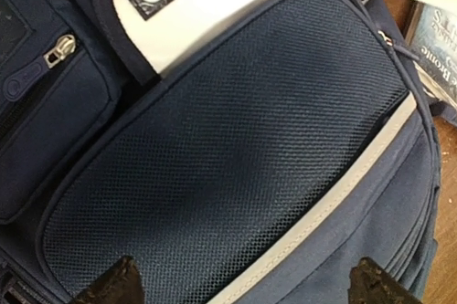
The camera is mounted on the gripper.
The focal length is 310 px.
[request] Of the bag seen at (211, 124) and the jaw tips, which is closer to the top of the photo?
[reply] The bag seen at (211, 124).
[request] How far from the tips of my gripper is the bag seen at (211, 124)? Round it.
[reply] 8 cm.
